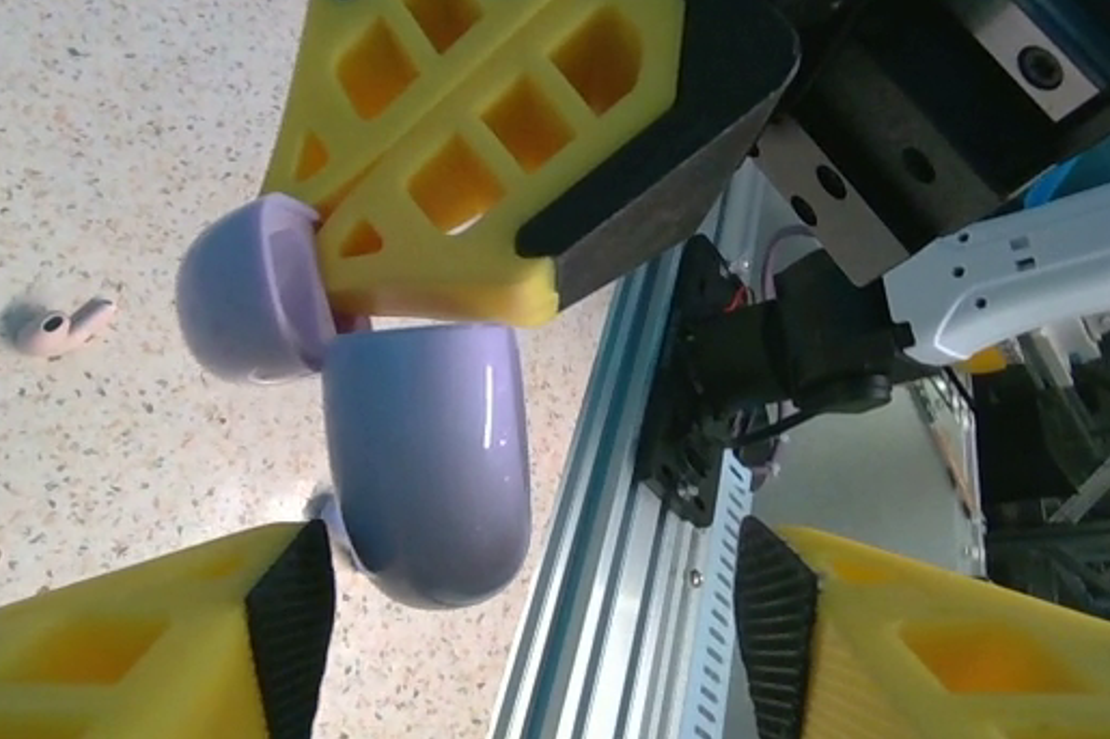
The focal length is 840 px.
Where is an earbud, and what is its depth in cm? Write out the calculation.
Location: (57, 335)
Endpoints: (16, 345), (113, 316)
Size in pixels = sqrt((113 - 16)^2 + (345 - 316)^2) = 101 px
True size ≈ 3.0 cm
Distance from the camera = focal length * true size / size in pixels = 840 * 3.0 / 101 = 25.0 cm
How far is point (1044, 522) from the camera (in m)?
3.101
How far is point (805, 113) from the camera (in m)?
0.132
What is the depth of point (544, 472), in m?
0.418
